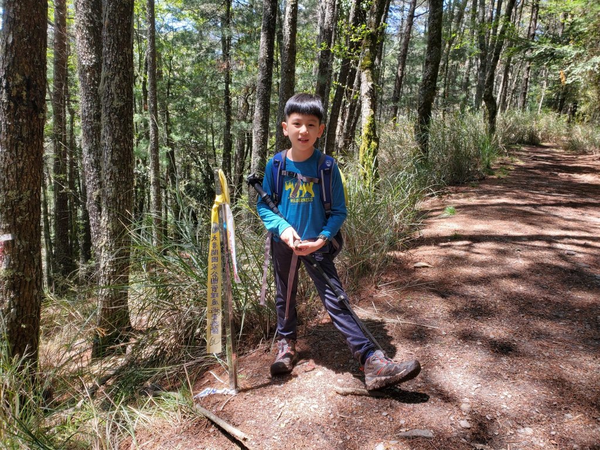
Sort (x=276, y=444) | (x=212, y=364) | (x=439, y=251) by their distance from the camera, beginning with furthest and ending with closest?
(x=439, y=251) > (x=212, y=364) > (x=276, y=444)

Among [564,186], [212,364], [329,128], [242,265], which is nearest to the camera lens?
[212,364]

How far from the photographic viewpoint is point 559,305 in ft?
9.84

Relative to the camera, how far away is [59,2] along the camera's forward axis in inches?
366

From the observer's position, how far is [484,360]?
241 cm

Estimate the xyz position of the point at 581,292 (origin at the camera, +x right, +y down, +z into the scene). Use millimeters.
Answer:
(2444, 587, 3164)

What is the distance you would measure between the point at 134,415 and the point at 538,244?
4.40 metres

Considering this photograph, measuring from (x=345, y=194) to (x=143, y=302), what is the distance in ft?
7.09

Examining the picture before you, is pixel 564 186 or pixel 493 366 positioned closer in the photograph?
pixel 493 366

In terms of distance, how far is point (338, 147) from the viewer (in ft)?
32.3

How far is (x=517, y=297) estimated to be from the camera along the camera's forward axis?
3.16 metres

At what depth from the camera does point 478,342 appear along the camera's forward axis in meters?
2.61

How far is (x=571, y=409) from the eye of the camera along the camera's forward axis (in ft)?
6.32

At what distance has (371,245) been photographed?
3.80 metres

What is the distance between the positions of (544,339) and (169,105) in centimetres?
1785

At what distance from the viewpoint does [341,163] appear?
6977mm

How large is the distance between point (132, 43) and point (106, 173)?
1389 millimetres

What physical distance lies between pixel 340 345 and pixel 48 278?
15.2m

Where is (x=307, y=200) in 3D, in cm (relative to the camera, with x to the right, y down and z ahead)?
(5, -16, 234)

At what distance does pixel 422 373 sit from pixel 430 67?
651 cm

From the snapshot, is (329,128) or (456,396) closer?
(456,396)

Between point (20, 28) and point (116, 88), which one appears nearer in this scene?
point (20, 28)

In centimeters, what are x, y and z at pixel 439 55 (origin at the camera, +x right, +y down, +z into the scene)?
(271, -330, 709)
